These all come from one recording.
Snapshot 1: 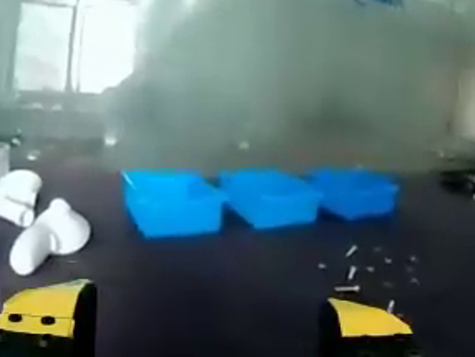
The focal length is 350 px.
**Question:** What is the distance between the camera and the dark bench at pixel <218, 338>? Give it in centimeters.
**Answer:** about 26.6 cm

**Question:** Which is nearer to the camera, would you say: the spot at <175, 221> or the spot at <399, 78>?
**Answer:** the spot at <175, 221>

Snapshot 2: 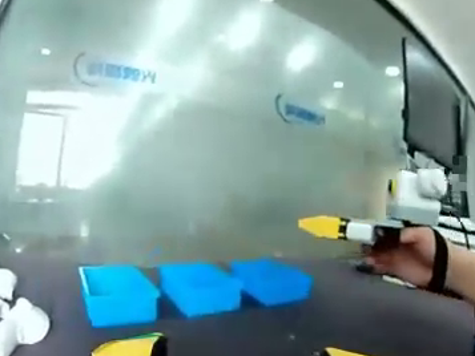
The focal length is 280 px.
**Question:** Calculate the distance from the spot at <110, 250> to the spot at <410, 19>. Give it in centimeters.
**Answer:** about 228.3 cm

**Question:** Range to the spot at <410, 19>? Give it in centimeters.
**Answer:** about 154.6 cm

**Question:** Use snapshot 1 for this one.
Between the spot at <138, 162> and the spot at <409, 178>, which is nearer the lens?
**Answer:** the spot at <138, 162>

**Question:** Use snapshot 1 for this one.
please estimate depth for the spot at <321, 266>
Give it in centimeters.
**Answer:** about 40.9 cm

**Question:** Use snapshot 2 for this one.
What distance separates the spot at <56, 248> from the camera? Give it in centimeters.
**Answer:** about 60.9 cm

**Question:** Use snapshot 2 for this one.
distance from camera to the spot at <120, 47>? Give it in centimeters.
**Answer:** about 68.9 cm

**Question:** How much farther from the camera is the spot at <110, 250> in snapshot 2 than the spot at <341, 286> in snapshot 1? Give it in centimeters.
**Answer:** 32.1 cm

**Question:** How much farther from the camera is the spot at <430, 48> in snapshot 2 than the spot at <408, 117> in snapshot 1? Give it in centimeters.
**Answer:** 72.6 cm

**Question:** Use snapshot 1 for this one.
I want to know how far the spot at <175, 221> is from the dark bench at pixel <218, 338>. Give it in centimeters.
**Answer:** about 21.9 cm

